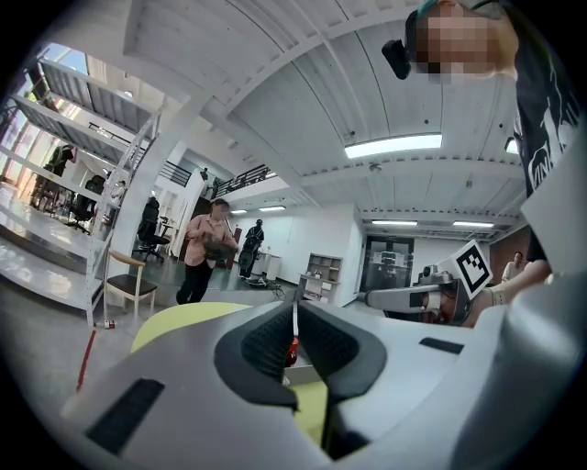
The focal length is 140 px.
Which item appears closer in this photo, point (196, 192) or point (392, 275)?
point (196, 192)

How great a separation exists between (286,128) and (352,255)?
11.104ft

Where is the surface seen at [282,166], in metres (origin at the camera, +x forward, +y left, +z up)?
(2.640, 0.213, 1.366)

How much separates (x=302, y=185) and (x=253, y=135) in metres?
1.48

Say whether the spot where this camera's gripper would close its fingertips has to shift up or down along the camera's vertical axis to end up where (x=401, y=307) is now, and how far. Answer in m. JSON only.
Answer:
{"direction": "down", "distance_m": 0.042}

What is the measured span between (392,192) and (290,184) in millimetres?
2353

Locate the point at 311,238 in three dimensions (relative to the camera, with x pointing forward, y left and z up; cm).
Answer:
(392.1, -50.9, -11.9)

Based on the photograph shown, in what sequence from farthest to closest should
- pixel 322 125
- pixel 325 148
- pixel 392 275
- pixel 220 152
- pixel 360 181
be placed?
1. pixel 220 152
2. pixel 392 275
3. pixel 360 181
4. pixel 325 148
5. pixel 322 125

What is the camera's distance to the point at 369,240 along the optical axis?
5221mm

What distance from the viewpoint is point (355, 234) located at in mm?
3774

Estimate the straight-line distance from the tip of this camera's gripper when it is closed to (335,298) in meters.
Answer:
3.51

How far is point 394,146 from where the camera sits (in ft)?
4.13

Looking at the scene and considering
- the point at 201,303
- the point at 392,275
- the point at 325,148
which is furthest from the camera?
the point at 392,275

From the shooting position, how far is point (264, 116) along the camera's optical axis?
1670 mm

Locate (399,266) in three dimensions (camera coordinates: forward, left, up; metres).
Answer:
(4.363, -3.938, -1.216)

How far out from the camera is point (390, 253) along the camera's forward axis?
4661mm

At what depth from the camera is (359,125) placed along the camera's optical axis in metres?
1.50

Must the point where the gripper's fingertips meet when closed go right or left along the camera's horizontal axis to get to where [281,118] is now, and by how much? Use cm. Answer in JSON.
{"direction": "left", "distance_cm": 19.0}

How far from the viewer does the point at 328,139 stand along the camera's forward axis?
1910 millimetres

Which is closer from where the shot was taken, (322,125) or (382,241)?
(322,125)

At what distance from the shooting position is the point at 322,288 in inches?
116.29

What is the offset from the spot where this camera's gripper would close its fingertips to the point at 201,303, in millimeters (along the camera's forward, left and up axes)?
(383, 401, -243)

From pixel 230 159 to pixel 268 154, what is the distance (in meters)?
6.21

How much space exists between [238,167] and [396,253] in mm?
8981

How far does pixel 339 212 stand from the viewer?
12.043 ft

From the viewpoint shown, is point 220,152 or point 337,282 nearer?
point 337,282

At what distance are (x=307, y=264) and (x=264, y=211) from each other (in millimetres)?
2774
